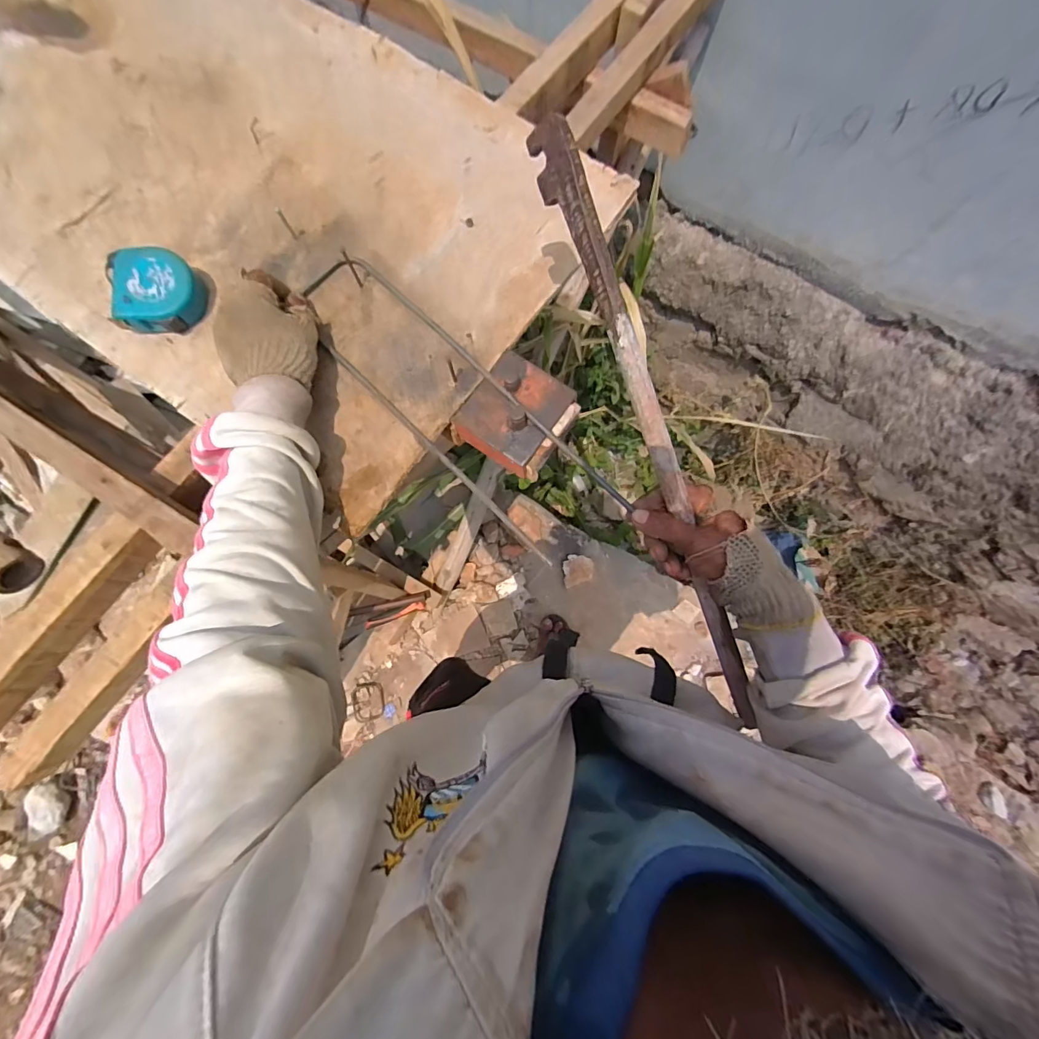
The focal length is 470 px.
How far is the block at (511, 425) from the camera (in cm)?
48.6
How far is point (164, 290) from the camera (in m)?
0.47
